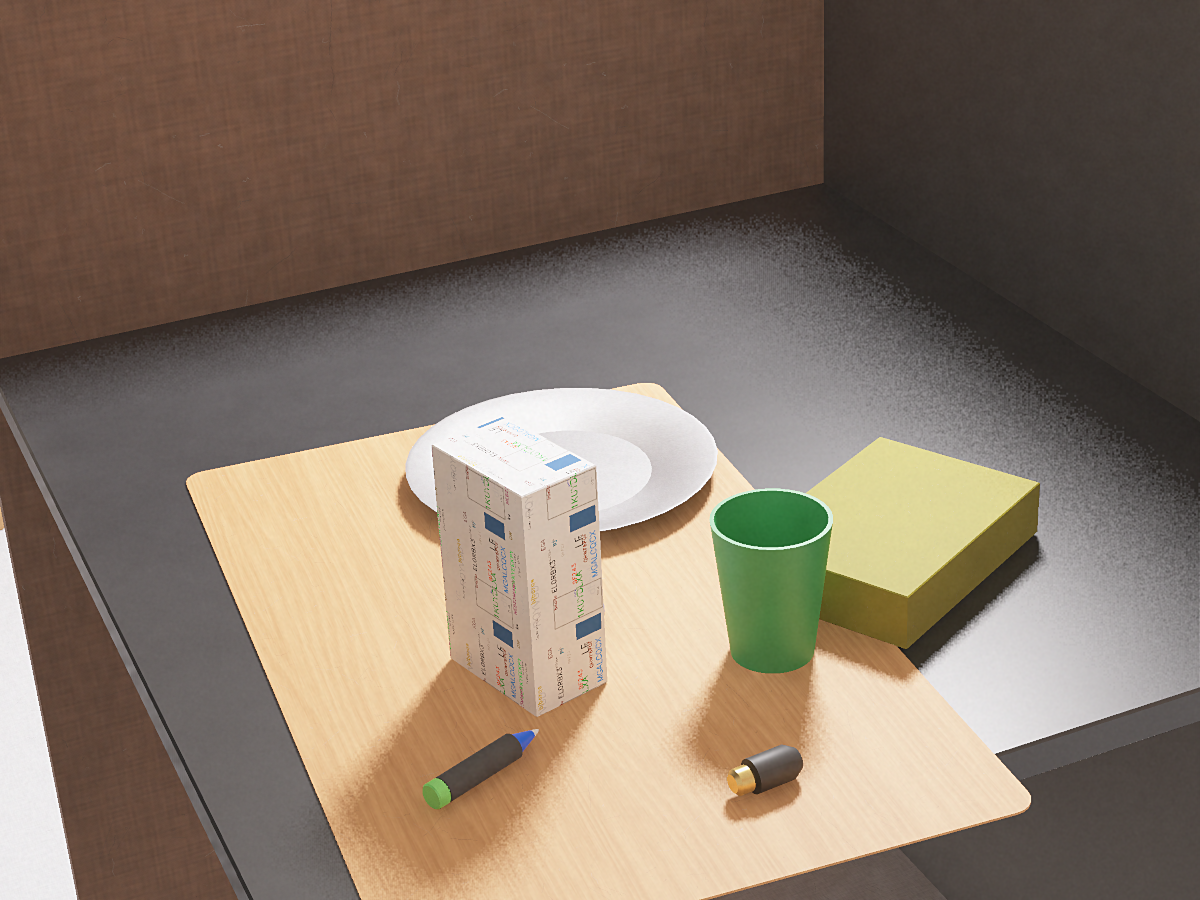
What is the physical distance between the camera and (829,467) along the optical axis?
1775mm

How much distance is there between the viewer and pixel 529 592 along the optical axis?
143.6cm

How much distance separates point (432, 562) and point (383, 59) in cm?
60.1

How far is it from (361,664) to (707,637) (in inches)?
9.55

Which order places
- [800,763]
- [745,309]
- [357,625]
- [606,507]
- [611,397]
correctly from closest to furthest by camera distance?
1. [800,763]
2. [357,625]
3. [606,507]
4. [611,397]
5. [745,309]

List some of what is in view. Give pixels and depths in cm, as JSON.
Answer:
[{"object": "marker", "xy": [476, 768], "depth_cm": 140.8}, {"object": "box", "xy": [915, 536], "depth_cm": 158.5}]

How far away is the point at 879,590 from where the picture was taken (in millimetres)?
1527

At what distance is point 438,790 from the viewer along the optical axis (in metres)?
1.39

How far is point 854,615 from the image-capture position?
5.086ft

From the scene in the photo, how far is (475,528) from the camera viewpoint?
4.794ft

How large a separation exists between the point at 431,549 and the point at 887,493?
0.35 meters

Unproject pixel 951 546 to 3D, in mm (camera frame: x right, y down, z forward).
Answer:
(248, 68, 1570)

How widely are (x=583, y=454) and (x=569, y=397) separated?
8.4 centimetres

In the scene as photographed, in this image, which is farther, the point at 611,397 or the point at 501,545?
the point at 611,397

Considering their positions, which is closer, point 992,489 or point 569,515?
point 569,515

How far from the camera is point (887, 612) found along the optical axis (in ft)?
5.02

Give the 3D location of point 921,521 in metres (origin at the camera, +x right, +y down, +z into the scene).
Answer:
(0.232, 0.052, 1.603)

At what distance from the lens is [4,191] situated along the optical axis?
196.5 centimetres
